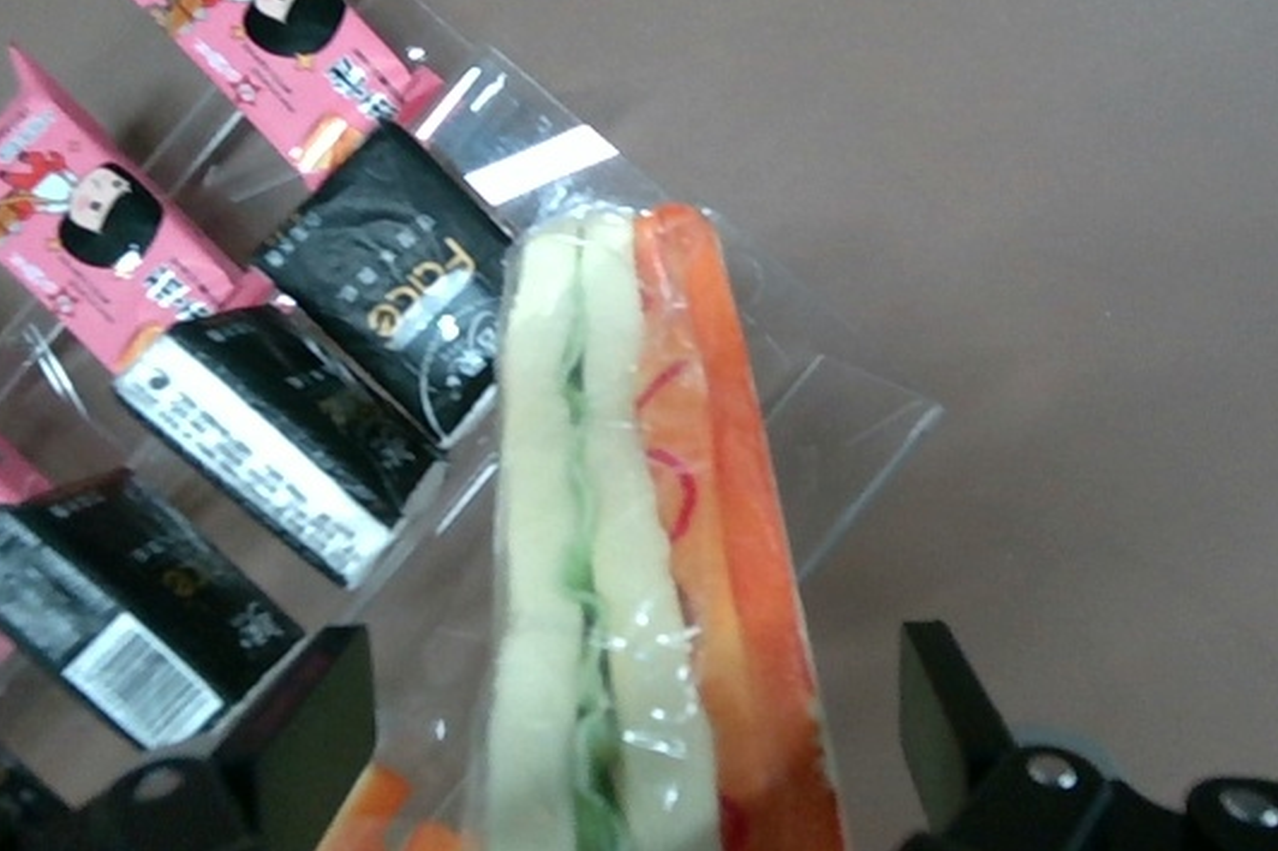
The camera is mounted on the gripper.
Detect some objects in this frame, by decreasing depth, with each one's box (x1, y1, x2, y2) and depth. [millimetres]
- black snack package: [255, 125, 507, 445], 240 mm
- black snack package: [115, 308, 442, 587], 219 mm

